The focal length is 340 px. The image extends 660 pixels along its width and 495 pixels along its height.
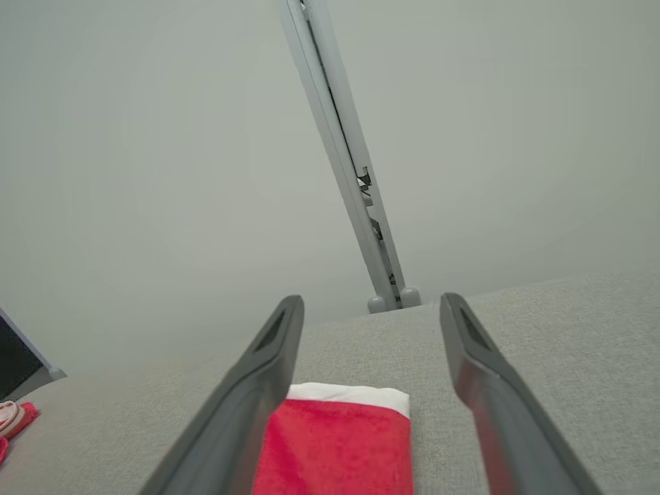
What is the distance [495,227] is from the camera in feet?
1.940

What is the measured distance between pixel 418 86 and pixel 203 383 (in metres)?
0.517

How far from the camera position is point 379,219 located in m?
0.635

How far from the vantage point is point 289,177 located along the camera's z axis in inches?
24.91

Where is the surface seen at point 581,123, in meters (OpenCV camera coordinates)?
(0.398, -0.198, 0.492)

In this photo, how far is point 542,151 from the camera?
1.713ft

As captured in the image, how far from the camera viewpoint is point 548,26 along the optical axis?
0.454m

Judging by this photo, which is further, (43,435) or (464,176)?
(464,176)

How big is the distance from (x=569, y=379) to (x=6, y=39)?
0.979m

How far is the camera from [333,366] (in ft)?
1.110

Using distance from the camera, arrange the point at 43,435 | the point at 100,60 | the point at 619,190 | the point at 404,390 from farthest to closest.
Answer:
the point at 100,60, the point at 619,190, the point at 43,435, the point at 404,390

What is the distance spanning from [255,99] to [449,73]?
0.322 meters

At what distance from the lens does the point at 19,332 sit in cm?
93.0

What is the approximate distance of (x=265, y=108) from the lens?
0.593 meters

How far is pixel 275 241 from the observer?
690 millimetres

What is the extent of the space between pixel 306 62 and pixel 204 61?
17.3cm

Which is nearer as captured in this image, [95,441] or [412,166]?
[95,441]

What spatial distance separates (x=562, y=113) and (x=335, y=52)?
0.373 metres

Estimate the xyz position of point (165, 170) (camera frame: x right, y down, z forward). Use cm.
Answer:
(-31.1, -14.6, 67.6)

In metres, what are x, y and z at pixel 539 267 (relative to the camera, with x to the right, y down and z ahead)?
(0.394, 0.037, 0.602)

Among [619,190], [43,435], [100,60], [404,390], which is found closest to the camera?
[404,390]

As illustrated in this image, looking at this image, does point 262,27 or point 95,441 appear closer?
point 95,441

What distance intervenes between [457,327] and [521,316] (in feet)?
0.905
